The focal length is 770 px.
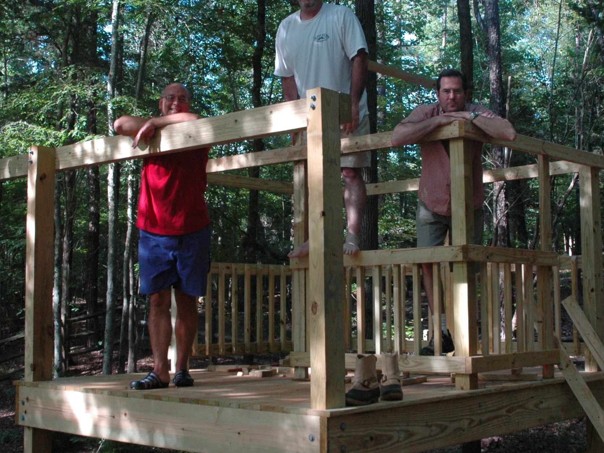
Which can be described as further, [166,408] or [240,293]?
[240,293]

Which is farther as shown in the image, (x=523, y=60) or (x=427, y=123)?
(x=523, y=60)

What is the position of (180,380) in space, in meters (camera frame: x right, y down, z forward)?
(-0.71, 0.89, 4.47)

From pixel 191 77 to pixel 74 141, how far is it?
112 inches

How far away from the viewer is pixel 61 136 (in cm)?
1289

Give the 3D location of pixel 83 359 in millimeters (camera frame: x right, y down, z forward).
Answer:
(-4932, 2992, 17325)

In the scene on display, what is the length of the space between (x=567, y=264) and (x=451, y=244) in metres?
2.10

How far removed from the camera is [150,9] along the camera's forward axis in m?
13.0

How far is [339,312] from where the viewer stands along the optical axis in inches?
123

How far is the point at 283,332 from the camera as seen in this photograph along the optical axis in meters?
5.80

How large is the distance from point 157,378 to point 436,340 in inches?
62.4

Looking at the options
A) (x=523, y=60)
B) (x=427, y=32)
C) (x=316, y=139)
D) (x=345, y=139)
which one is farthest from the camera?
(x=427, y=32)

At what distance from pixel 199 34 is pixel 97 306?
8.41 m

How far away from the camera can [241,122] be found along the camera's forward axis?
3.52 metres

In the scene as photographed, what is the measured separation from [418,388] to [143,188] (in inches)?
76.1

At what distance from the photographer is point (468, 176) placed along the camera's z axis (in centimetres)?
392

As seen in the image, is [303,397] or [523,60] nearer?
[303,397]

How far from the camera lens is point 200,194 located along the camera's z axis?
4.34m

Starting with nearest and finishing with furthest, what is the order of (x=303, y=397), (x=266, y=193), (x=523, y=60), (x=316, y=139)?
(x=316, y=139) → (x=303, y=397) → (x=266, y=193) → (x=523, y=60)

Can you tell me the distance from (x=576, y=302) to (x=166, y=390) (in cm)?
289

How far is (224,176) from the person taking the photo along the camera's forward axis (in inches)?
238

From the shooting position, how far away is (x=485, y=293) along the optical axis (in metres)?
4.11

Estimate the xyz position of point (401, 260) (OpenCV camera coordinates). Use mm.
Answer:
(536, 180, 4138)
